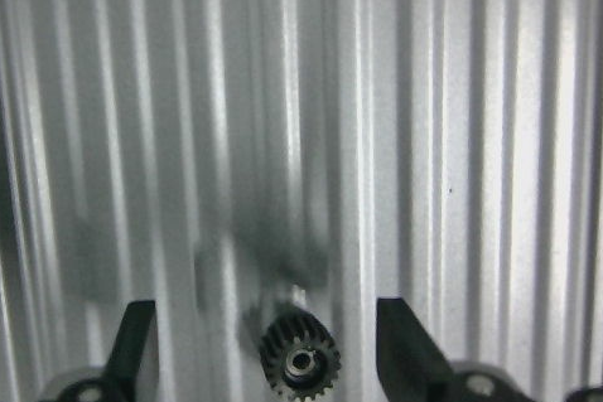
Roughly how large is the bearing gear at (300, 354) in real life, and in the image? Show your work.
Actual size ≈ 2.1 cm
Opposite edges: (265, 373), (331, 339)
Size in the image = √((331 − 265)² + (373 − 339)²) = 74 px
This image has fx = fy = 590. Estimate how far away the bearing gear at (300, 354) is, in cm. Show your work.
Depth = focal length × actual size / size in the image = 590 × 2.1 / 74 = 16.7 cm
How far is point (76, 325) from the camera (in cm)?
17.0
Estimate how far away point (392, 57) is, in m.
0.160
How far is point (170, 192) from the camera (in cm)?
16.4
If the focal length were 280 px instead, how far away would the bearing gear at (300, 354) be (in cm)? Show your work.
Depth = focal length × actual size / size in the image = 280 × 2.1 / 74 = 7.9 cm
